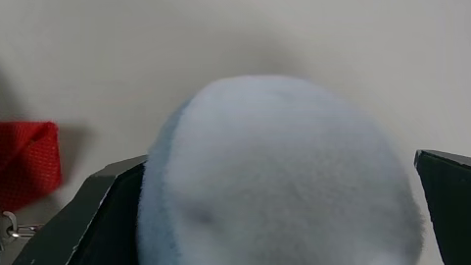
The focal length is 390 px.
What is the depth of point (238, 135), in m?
0.079
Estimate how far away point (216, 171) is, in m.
0.076
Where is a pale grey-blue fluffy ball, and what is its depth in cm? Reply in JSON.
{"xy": [278, 205], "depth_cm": 7.3}
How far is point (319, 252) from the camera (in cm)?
7.0
